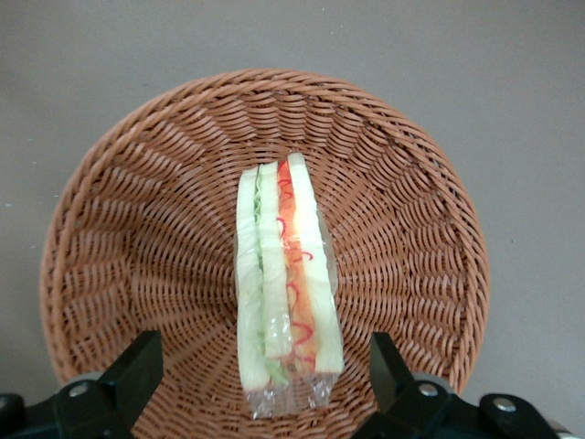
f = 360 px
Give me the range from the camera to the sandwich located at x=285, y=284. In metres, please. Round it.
The camera is 0.18 metres from the sandwich located at x=285, y=284.
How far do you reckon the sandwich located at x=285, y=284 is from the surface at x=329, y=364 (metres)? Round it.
Estimated: 0.04 metres.
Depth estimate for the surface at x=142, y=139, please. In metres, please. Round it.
About 0.23 metres.
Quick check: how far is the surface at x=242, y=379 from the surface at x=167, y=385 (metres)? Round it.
Estimated: 0.14 metres.
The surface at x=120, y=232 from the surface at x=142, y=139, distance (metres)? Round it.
~0.07 metres
